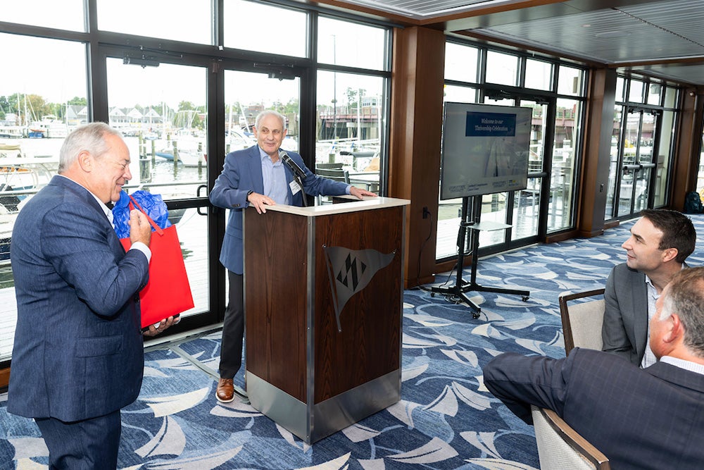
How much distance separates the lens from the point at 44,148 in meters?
3.75

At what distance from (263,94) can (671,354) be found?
396 centimetres

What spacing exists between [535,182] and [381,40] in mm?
3794

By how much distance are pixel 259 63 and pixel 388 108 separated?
1.74m

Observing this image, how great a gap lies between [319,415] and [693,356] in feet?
6.57

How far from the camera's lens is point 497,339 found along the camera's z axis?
15.1 ft

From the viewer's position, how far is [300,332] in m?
2.88

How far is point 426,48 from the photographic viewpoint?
5.75 metres

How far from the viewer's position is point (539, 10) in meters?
4.75

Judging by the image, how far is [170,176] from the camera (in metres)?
4.39

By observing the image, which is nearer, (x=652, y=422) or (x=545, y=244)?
(x=652, y=422)

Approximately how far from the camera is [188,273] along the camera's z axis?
15.1ft

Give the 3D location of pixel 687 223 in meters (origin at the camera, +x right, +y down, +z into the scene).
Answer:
(1.39, -0.05, 2.34)

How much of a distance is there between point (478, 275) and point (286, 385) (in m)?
4.07

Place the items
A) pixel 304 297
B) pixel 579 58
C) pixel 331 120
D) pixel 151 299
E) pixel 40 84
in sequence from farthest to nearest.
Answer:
1. pixel 579 58
2. pixel 331 120
3. pixel 40 84
4. pixel 304 297
5. pixel 151 299

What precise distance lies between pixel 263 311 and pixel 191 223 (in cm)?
173

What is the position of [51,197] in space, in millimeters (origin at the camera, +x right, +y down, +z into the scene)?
(-865, -107, 1621)

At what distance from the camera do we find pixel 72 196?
1.64m

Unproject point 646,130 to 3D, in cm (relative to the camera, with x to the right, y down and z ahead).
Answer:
(582, -207, 1112)

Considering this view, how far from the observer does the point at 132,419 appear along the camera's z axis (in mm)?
3195

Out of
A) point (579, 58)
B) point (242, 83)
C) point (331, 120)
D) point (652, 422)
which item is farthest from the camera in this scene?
point (579, 58)

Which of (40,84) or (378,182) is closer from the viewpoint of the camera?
(40,84)

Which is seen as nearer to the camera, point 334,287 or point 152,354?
point 334,287
